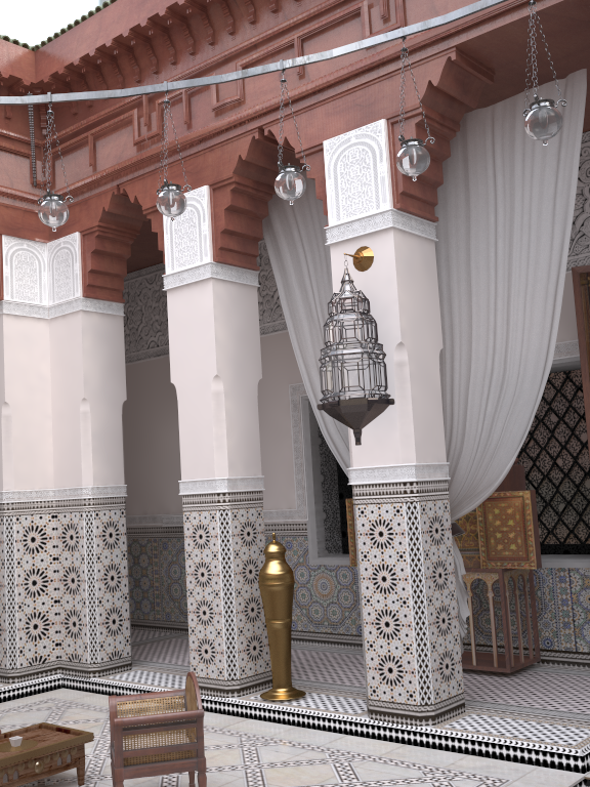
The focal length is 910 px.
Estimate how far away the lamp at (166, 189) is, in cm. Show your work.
Edge pixels: (166, 91), (157, 210)
Physical span ≈ 30.9 cm
Apparent span = sqrt((166 - 157)^2 + (210 - 91)^2) = 119 px
Depth = focal length * physical span / apparent span = 910 * 30.9 / 119 = 236.3 cm
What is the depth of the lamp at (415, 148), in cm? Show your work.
Edge pixels: (404, 38), (399, 170)
Physical span ≈ 31.2 cm
Apparent span = sqrt((404 - 399)^2 + (170 - 38)^2) = 132 px
Depth = focal length * physical span / apparent span = 910 * 31.2 / 132 = 215.1 cm
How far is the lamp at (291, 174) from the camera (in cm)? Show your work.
Edge pixels: (284, 66), (277, 195)
Physical span ≈ 32.2 cm
Apparent span = sqrt((284 - 277)^2 + (195 - 66)^2) = 129 px
Depth = focal length * physical span / apparent span = 910 * 32.2 / 129 = 227.1 cm
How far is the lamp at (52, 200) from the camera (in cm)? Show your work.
Edge pixels: (51, 92), (41, 220)
Physical span ≈ 33.5 cm
Apparent span = sqrt((51 - 41)^2 + (220 - 92)^2) = 128 px
Depth = focal length * physical span / apparent span = 910 * 33.5 / 128 = 238.2 cm
